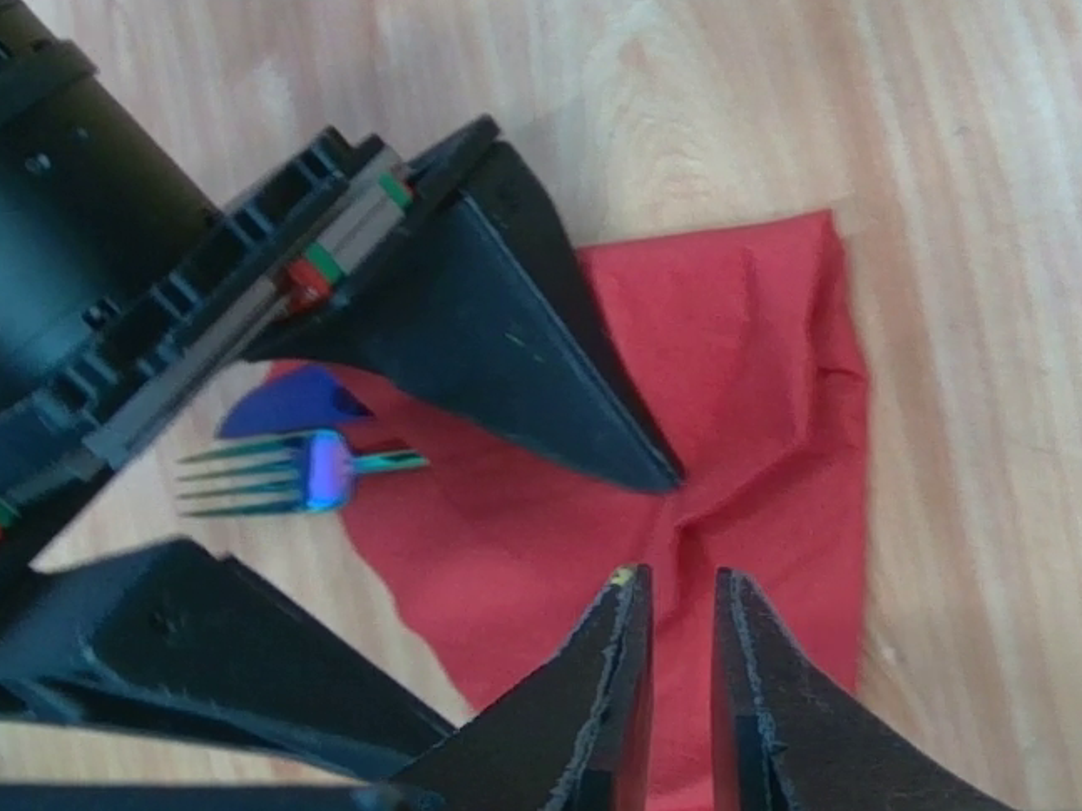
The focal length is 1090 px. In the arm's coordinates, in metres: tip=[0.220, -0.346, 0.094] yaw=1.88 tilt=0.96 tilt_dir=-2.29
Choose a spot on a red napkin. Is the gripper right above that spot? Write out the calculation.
Red napkin: at (492, 537)
Where the gripper would land: (937, 530)
Gap right in the image: about -0.118 m
Gap up in the image: about -0.013 m
Image right, in the arm's axes = (cos(yaw), sin(yaw)) = (cos(1.88), sin(1.88)) = (-0.304, 0.953)
Image up, in the arm's axes = (-sin(yaw), cos(yaw)) = (-0.953, -0.304)
Move = gap right * image right + gap up * image up = -0.118 * (-0.304, 0.953) + (-0.013) * (-0.953, -0.304) = (0.048, -0.109) m
Target = tip + move = (0.220, -0.346) + (0.048, -0.109) = (0.268, -0.455) m
Distance to move = sqrt(0.048^2 + (-0.109)^2) = 0.119 m
Lined up (within 0.02 m)? 0.119 >= 0.02, so no
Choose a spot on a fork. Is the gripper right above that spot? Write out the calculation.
Fork: at (283, 475)
Where the gripper would land: (937, 530)
Gap right in the image: about -0.198 m
Gap up in the image: about -0.001 m
Image right, in the arm's axes = (cos(yaw), sin(yaw)) = (cos(1.88), sin(1.88)) = (-0.304, 0.953)
Image up, in the arm's axes = (-sin(yaw), cos(yaw)) = (-0.953, -0.304)
Move = gap right * image right + gap up * image up = -0.198 * (-0.304, 0.953) + (-0.001) * (-0.953, -0.304) = (0.061, -0.188) m
Target = tip + move = (0.220, -0.346) + (0.061, -0.188) = (0.281, -0.534) m
Distance to move = sqrt(0.061^2 + (-0.188)^2) = 0.198 m
Lined up (within 0.02 m)? 0.198 >= 0.02, so no
